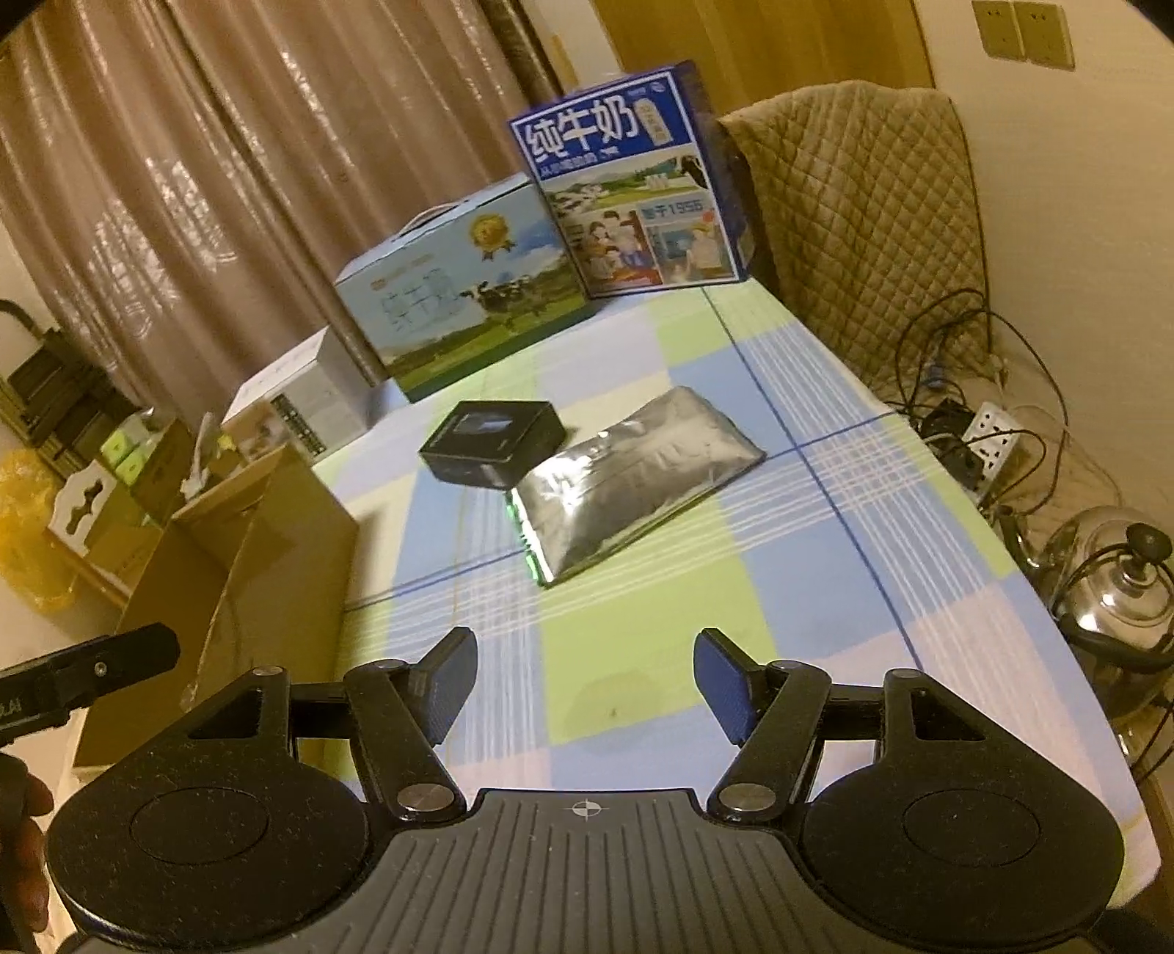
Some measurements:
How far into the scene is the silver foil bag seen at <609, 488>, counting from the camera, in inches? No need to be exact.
It's 16 in away.
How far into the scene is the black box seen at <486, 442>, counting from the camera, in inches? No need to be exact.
It's 20 in away.
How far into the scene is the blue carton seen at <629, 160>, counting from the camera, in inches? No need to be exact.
It's 21 in away.
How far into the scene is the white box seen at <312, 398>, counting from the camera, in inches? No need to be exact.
It's 26 in away.
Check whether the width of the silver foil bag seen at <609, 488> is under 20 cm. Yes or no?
yes
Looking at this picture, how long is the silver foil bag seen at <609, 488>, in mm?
I make the silver foil bag seen at <609, 488> about 184 mm.
